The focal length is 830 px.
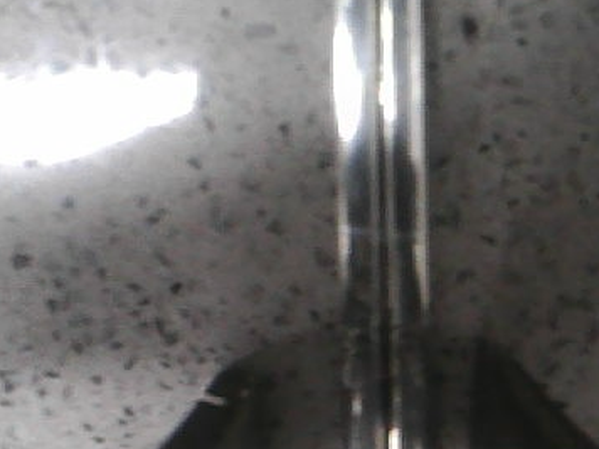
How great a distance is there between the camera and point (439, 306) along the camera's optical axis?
0.12 metres

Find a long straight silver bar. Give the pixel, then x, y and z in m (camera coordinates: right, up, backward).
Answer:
[379, 71], at (0.010, 0.020, -0.106)

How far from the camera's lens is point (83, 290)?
0.387ft

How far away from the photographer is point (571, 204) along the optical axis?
0.373ft

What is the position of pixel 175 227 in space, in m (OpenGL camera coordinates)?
(-0.017, 0.000, -0.115)

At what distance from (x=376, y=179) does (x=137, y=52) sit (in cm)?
3.5

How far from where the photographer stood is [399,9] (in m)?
0.10

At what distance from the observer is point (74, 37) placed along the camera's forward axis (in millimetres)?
105

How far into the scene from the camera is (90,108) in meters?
0.11

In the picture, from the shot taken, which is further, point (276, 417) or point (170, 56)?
point (276, 417)

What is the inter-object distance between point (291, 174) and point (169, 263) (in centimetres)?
2.1

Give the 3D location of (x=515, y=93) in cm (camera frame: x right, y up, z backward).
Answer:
(2.9, 1.7, -10.8)

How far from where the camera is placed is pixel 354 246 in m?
0.12

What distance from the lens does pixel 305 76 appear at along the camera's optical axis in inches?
4.20

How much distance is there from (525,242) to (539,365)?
0.067 feet
